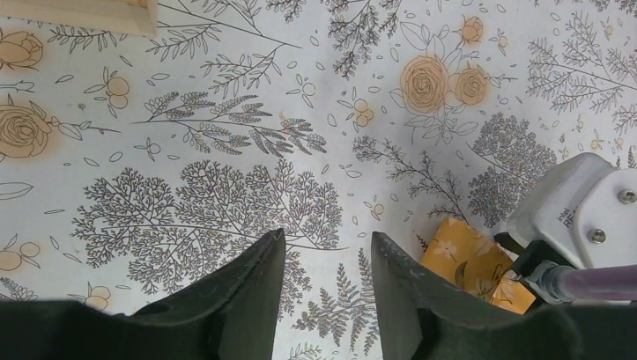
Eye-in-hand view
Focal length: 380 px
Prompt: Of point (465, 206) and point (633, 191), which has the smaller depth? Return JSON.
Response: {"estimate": "point (633, 191)"}

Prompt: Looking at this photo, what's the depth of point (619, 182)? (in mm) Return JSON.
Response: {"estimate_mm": 144}

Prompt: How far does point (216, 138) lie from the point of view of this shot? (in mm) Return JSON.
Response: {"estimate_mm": 224}

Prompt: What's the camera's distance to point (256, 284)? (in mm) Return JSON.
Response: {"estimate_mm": 93}

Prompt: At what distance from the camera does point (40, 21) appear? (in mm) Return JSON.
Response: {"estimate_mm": 189}

